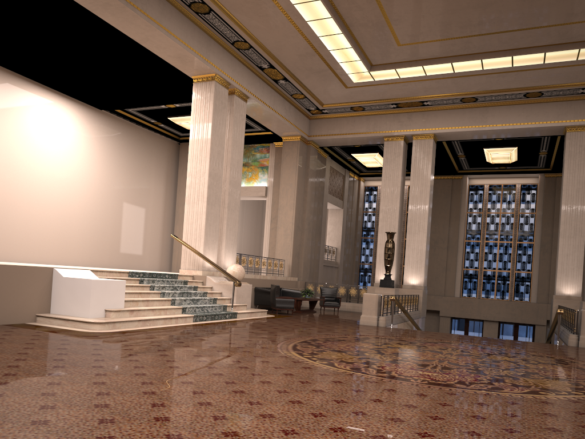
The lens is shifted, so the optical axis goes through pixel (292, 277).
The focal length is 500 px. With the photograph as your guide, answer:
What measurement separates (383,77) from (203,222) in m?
7.13

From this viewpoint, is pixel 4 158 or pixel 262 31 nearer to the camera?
pixel 262 31

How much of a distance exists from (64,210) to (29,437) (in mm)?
14593

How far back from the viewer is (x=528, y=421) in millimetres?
4209

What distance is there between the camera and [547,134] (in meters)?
16.6

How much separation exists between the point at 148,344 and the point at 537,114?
14557mm

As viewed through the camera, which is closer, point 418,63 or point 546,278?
point 418,63

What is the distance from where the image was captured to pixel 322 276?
21.7 metres

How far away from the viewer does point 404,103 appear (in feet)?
56.0

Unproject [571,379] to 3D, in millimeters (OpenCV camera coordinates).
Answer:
(3620, 1329, 6528)

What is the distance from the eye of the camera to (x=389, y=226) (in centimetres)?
1794

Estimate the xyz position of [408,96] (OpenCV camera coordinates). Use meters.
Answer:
(3.84, -5.97, 16.62)

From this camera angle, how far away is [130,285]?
34.3 feet

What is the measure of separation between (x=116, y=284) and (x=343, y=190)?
1620cm

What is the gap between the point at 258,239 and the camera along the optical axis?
28090 mm

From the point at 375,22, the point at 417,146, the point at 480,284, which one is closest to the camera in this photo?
the point at 375,22

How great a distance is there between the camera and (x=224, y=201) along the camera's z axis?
47.4ft

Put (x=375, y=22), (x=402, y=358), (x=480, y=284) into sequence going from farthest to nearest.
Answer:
(x=480, y=284) > (x=375, y=22) > (x=402, y=358)

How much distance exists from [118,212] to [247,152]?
568 cm

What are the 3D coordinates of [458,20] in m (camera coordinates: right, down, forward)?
(3.94, -6.10, 11.96)

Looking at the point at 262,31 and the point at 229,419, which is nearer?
the point at 229,419

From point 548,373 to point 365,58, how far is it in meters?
10.6

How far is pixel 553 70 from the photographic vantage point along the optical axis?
14.0m
